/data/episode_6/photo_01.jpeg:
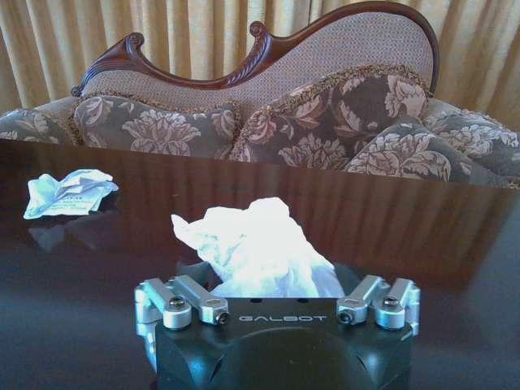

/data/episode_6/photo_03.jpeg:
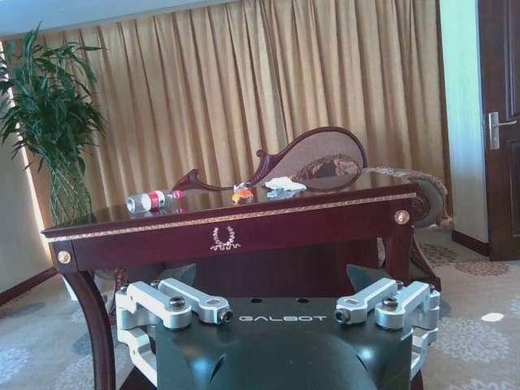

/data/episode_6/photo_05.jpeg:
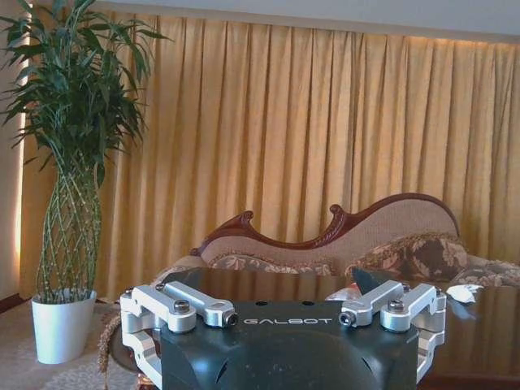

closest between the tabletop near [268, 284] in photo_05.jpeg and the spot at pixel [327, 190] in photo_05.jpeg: the tabletop near [268, 284] in photo_05.jpeg
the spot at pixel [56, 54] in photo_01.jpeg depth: 202 centimeters
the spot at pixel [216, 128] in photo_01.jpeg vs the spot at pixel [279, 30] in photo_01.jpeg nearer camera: the spot at pixel [216, 128] in photo_01.jpeg
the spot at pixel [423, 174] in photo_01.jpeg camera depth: 81 centimeters
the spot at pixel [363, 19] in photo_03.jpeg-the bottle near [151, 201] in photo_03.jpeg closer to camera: the bottle near [151, 201] in photo_03.jpeg
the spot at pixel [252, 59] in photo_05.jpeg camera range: 254 centimeters
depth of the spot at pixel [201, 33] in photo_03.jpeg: 295 centimeters
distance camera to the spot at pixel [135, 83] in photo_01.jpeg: 146 centimeters
